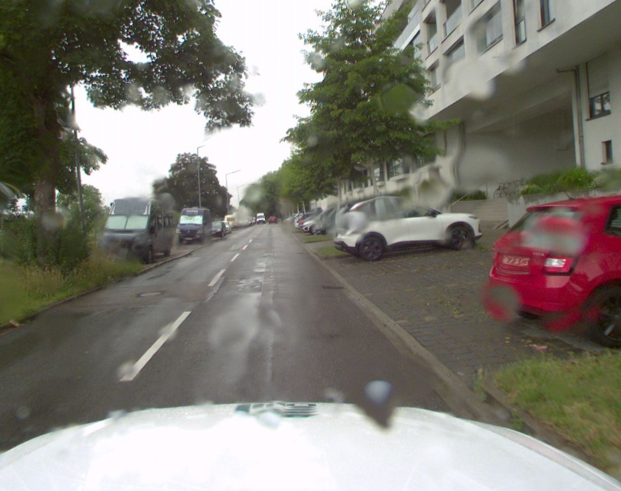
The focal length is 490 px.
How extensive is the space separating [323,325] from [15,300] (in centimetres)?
681

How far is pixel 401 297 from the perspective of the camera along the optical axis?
8.75m

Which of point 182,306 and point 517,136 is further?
point 517,136

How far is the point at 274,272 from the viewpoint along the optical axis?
13.0 meters

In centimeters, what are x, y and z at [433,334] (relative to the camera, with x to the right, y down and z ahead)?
(143, 104, 610)

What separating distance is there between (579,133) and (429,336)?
18.9m

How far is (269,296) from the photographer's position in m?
9.28

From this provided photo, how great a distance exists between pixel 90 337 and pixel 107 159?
23726 mm

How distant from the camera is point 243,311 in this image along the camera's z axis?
8.02 metres

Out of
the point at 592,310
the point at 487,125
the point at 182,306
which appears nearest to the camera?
the point at 592,310

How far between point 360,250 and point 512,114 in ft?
53.3

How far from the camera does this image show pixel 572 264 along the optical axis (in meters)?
5.11

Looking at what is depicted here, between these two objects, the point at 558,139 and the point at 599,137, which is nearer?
the point at 599,137

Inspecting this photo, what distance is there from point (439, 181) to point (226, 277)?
2862 cm

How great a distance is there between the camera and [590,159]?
2081 cm

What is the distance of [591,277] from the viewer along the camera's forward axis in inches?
202

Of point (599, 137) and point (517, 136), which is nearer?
point (599, 137)

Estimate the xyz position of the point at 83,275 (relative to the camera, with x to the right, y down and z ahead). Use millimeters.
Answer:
(-5816, 749, 12169)

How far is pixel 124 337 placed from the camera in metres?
6.51

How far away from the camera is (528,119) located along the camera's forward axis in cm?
3158

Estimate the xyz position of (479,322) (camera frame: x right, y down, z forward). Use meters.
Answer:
(2.11, 0.95, 6.57)

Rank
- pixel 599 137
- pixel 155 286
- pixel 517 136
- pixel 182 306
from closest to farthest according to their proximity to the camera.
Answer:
pixel 182 306, pixel 155 286, pixel 599 137, pixel 517 136

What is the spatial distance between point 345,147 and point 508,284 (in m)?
12.1
